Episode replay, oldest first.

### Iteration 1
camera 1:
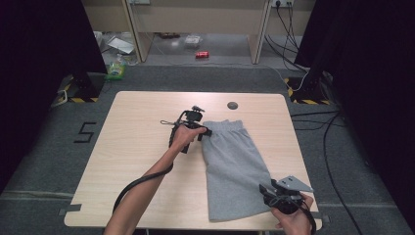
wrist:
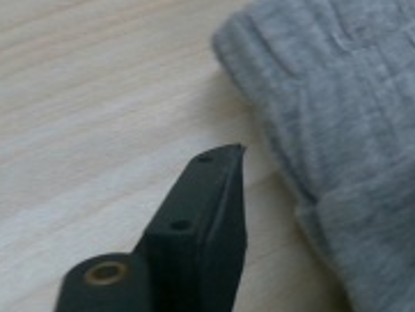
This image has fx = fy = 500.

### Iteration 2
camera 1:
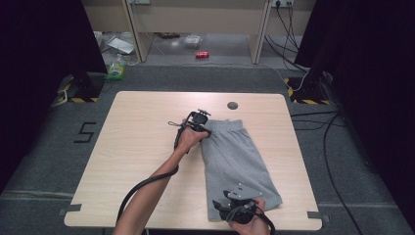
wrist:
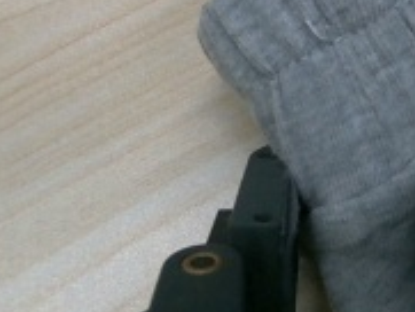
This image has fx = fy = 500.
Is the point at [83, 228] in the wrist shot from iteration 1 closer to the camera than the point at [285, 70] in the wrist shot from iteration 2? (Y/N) N
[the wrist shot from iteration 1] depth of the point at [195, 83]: 13.9 cm
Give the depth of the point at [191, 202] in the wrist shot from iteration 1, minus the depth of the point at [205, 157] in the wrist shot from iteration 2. -4.3 cm
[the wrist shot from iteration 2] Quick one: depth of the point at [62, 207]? 12.6 cm
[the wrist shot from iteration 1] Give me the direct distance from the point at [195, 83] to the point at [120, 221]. 4.1 cm
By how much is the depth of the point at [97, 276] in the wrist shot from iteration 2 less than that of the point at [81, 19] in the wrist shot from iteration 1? 2.1 cm
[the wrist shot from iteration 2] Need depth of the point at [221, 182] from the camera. 12.2 cm
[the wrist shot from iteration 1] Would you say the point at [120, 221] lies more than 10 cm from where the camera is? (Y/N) Y
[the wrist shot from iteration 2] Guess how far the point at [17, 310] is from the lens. 12.1 cm
